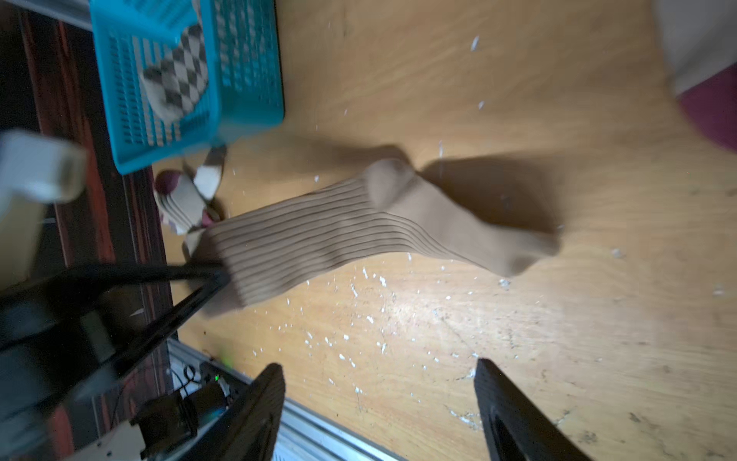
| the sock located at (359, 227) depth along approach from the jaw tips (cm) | 14.9 |
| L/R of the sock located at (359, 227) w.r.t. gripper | left |
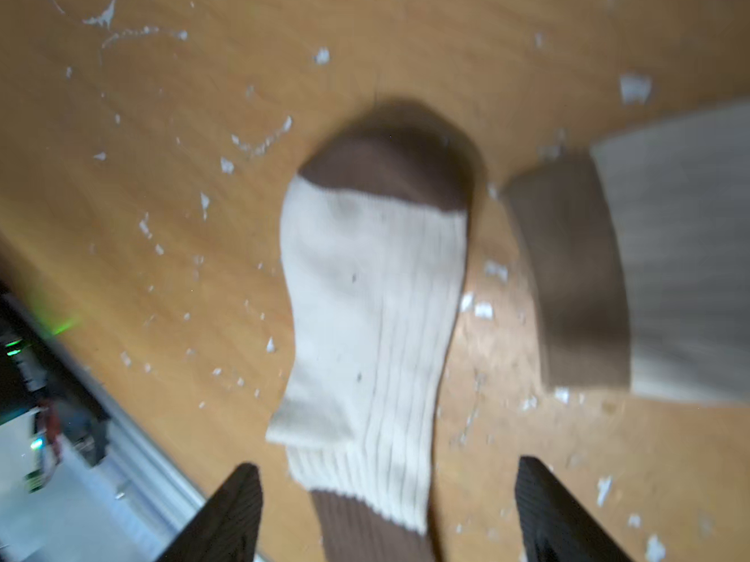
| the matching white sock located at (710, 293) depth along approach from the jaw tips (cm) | 3.0 |
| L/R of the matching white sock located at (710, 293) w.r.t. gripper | right |
